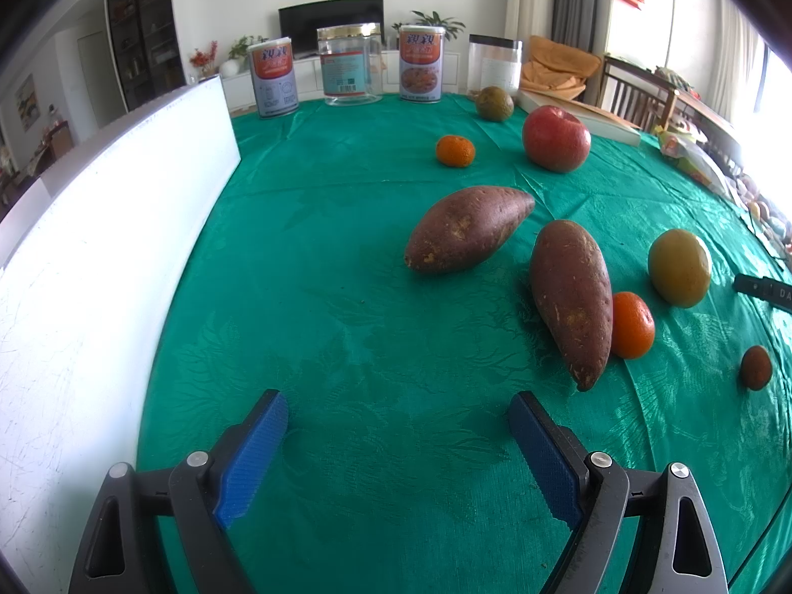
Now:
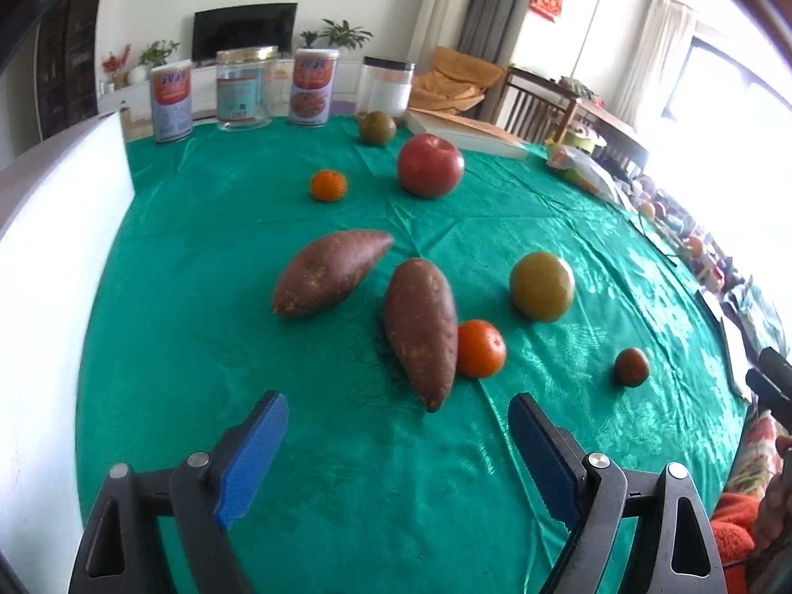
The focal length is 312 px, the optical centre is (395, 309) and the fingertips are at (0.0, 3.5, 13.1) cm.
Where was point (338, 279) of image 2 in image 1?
[483, 233]
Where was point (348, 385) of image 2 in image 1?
[488, 354]
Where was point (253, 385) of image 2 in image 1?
[378, 346]
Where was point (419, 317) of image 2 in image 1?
[576, 278]
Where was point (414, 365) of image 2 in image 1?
[570, 333]
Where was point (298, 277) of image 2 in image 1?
[438, 226]
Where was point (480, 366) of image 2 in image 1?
[633, 343]
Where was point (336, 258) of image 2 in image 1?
[481, 210]
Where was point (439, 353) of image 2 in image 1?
[597, 320]
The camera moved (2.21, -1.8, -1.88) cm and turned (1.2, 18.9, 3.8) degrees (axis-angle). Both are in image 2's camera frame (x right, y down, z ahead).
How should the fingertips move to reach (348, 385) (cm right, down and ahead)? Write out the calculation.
Same point in image 1: (488, 354)
Lens distortion: too large to triangulate
Depth by eye ≈ 15.6 cm
Right of the camera = (x - centre x) · depth / focal length = (348 - 395) · 15.6 / 312 = -2.3 cm
Down from the camera = (y - centre y) · depth / focal length = (385 - 309) · 15.6 / 312 = 3.8 cm
From the fingertips = (right, down, depth) - fingertips = (-2.3, 3.8, 15.6) - (0.0, 3.5, 13.1) = (-2.3, 0.3, 2.5) cm
Between the fingers? no
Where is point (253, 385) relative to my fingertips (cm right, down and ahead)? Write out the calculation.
Same point in image 1: (378, 346)
Lens distortion: too large to triangulate
Depth by eye ≈ 14.4 cm
Right of the camera ≈ -7.2 cm
Down from the camera ≈ 3.9 cm
From the fingertips = (right, down, depth) - fingertips = (-7.2, 3.9, 14.4) - (0.0, 3.5, 13.1) = (-7.2, 0.4, 1.3) cm
Between the fingers? no
